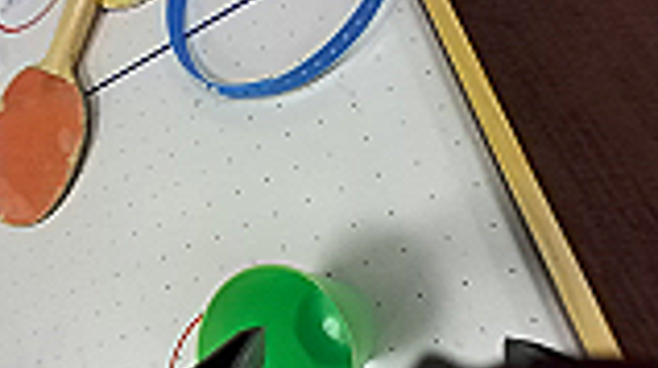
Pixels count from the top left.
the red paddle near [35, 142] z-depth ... 359 mm
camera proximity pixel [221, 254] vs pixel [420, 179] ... pixel [420, 179]
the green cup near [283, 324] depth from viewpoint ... 233 mm
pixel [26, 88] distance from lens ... 375 mm
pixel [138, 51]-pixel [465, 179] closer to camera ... pixel [465, 179]
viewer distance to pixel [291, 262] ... 249 mm
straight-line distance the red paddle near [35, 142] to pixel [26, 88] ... 63 mm
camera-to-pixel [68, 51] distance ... 356 mm
